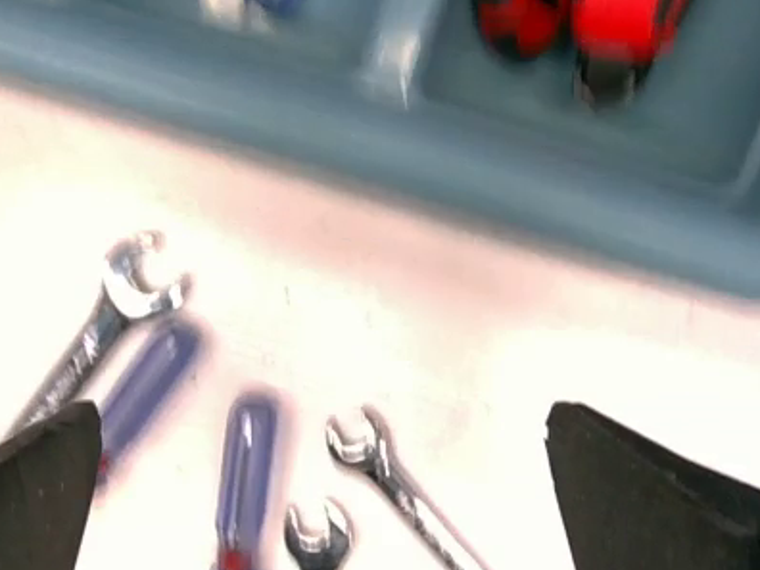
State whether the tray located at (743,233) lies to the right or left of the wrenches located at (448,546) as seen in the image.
right
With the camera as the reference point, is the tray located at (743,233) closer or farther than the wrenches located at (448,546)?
closer
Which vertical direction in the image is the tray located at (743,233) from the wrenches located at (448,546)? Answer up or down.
up
